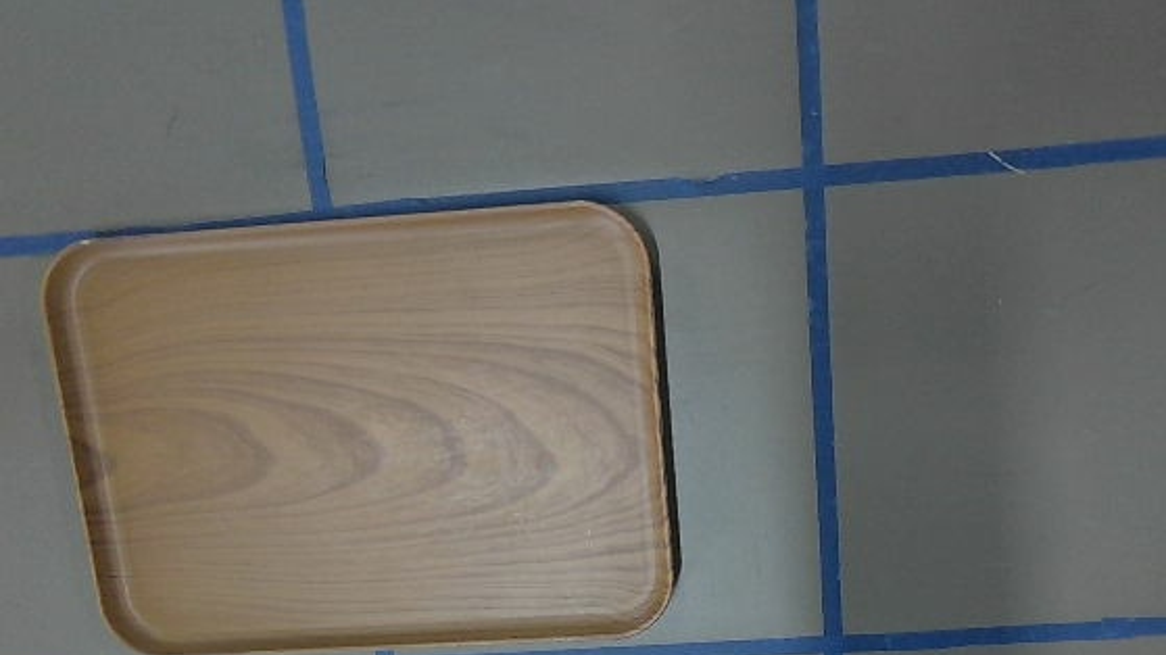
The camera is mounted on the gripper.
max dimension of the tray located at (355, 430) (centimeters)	31.6
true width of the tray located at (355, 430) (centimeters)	22.4
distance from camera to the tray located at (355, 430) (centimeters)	50.5
